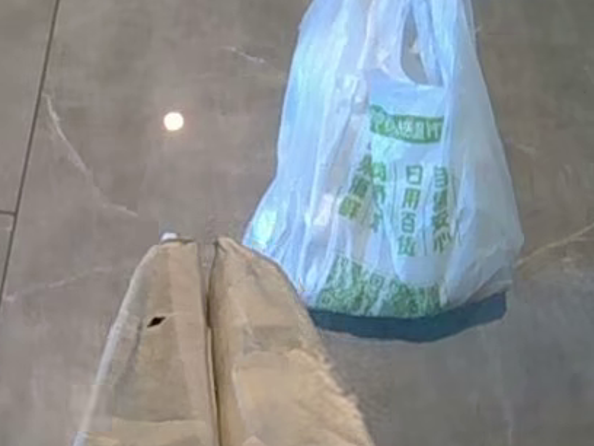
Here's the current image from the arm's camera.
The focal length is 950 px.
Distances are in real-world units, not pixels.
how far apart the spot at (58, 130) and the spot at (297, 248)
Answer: Just about 0.301 m.
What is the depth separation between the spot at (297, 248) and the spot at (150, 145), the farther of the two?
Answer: by 0.131 m
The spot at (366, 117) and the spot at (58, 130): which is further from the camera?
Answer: The spot at (58, 130) is more distant.
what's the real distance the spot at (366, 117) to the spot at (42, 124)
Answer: Around 0.355 m, point to point.
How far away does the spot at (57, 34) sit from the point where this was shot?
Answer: The camera is 1.001 m from the spot at (57, 34).
